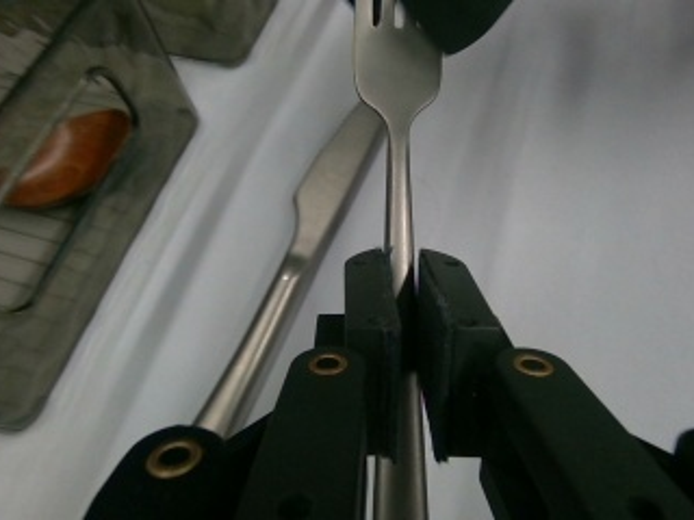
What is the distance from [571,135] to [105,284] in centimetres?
20.2

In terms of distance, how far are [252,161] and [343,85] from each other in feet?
0.191

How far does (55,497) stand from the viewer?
158 mm

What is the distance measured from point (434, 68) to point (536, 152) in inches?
4.68

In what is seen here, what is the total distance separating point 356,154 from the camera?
20.2cm

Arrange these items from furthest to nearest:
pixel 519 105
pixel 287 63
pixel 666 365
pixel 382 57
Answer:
1. pixel 287 63
2. pixel 519 105
3. pixel 666 365
4. pixel 382 57

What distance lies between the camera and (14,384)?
6.10 inches

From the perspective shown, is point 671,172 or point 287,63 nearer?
point 671,172

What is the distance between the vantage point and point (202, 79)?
23.3 cm

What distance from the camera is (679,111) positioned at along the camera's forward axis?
7.92 inches

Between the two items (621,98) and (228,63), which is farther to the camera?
(228,63)

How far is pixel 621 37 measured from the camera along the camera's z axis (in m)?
0.222

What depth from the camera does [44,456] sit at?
16.4 centimetres

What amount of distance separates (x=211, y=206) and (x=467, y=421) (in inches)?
6.28

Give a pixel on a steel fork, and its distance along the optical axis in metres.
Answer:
(397, 66), 0.098 metres

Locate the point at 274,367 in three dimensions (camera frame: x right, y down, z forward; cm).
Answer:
(-2.6, 3.9, 17.1)

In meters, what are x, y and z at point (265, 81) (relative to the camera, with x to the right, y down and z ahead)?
(-0.039, -0.087, 0.229)

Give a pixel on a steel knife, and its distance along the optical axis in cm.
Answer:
(313, 237), 18.8 cm

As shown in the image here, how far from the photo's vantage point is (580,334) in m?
0.165
